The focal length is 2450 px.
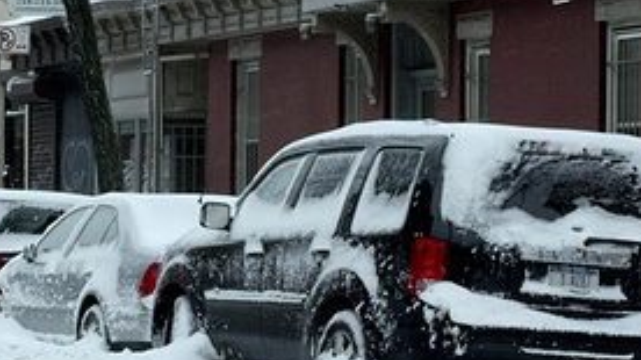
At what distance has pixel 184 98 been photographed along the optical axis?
36.9 meters

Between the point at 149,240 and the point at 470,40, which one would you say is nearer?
the point at 149,240

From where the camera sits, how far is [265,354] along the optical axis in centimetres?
1672

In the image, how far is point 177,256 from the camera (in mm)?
18371

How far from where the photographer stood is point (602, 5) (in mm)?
25722

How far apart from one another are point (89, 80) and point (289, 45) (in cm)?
670

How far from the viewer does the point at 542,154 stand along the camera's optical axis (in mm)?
14920

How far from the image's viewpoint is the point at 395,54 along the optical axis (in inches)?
1202

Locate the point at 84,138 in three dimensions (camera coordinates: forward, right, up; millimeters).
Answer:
(40568, -3907, 690)

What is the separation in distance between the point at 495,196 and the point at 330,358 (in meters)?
1.63

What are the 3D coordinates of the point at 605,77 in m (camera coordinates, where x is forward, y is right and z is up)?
(25.82, 2.97, 1.07)

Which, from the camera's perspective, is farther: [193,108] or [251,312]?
[193,108]

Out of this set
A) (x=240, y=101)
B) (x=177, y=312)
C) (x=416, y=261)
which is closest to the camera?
(x=416, y=261)

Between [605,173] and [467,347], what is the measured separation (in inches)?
56.7

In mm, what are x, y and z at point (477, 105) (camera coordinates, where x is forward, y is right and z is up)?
(28667, 1822, 866)

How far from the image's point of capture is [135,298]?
19.7 metres

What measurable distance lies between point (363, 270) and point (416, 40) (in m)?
15.4

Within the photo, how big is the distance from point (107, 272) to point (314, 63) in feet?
41.2

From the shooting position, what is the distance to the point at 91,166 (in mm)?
40682

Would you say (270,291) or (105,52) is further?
(105,52)

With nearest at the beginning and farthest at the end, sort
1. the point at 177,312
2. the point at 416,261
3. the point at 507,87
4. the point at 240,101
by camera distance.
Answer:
the point at 416,261 → the point at 177,312 → the point at 507,87 → the point at 240,101

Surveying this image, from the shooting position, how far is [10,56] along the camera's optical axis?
142ft

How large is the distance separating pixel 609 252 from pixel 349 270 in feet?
5.26
